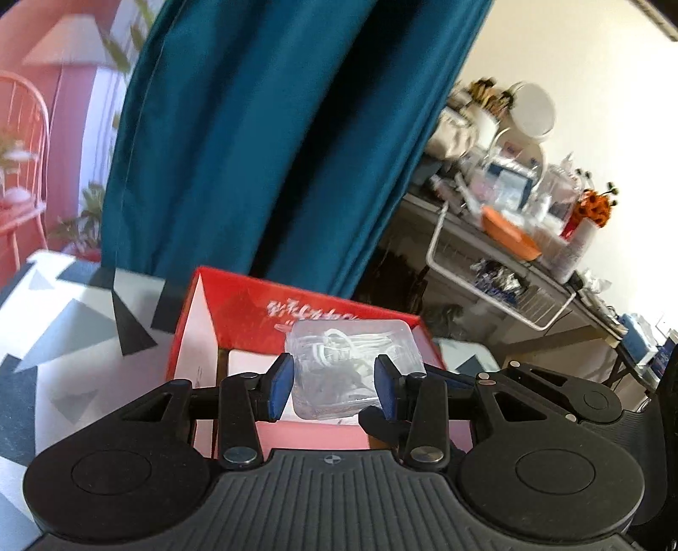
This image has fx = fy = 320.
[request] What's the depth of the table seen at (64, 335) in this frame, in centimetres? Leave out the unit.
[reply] 29.7
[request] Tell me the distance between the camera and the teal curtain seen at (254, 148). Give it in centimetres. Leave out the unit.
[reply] 35.3
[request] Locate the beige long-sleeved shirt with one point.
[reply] not in frame
